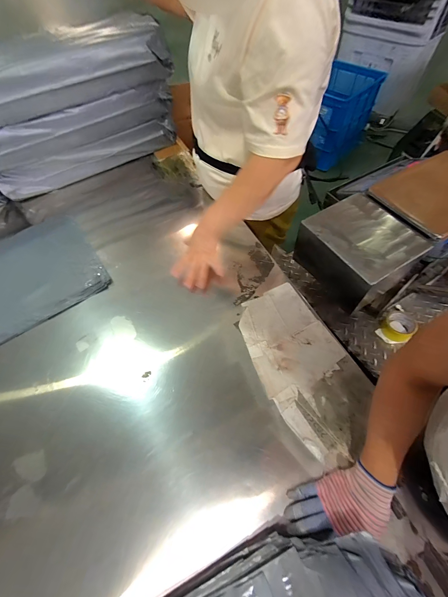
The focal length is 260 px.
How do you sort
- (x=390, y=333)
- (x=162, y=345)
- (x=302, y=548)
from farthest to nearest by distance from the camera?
(x=390, y=333) → (x=162, y=345) → (x=302, y=548)

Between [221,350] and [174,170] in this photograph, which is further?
[174,170]

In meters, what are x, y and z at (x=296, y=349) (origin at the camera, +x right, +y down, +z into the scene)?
(0.161, 0.113, 0.574)

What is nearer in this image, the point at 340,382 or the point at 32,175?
the point at 340,382

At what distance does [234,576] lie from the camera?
369 mm

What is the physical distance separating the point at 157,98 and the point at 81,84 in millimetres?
222

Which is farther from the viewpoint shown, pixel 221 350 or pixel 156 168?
pixel 156 168

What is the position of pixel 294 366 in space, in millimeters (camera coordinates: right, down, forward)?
(150, 145, 553)

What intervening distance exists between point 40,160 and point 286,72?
816 millimetres

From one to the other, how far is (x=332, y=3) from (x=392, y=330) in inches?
32.23

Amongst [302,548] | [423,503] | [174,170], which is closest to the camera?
[302,548]

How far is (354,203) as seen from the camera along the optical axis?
70.4 cm

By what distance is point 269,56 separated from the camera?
43.3 cm

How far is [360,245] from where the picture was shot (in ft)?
2.036

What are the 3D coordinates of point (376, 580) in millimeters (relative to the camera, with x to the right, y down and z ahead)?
(213, 394, 363)

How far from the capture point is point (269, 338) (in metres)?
0.591

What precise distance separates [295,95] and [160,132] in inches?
26.39

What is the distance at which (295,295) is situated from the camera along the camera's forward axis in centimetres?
64.8

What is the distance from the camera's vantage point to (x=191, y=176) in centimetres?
92.7

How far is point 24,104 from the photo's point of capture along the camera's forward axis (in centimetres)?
74.3

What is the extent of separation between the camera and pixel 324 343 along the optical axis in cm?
57.8

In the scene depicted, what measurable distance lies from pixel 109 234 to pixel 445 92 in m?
1.999

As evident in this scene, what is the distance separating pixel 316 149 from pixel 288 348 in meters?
2.118
